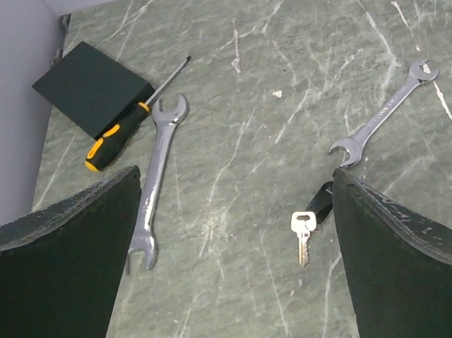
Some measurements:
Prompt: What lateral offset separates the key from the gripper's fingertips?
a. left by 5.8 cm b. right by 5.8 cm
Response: b. right by 5.8 cm

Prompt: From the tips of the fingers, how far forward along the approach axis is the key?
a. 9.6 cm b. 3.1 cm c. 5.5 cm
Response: a. 9.6 cm

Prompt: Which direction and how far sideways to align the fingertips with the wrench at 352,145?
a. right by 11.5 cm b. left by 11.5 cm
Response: a. right by 11.5 cm

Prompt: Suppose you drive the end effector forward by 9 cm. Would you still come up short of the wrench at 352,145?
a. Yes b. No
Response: a. Yes

